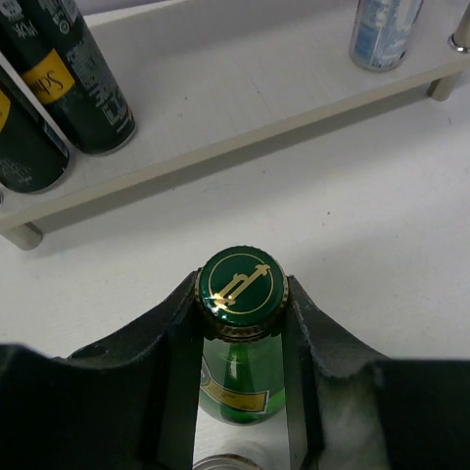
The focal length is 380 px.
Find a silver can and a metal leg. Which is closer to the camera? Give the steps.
Silver can: pixel (384, 22), depth ≈ 31.2 cm
Metal leg: pixel (26, 237), depth ≈ 34.5 cm
Depths: 31.2 < 34.5
Answer: silver can
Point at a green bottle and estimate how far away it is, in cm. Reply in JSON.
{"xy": [240, 283], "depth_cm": 11.9}
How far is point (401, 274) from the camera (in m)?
0.341
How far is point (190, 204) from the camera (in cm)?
37.5
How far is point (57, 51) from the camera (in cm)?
23.4
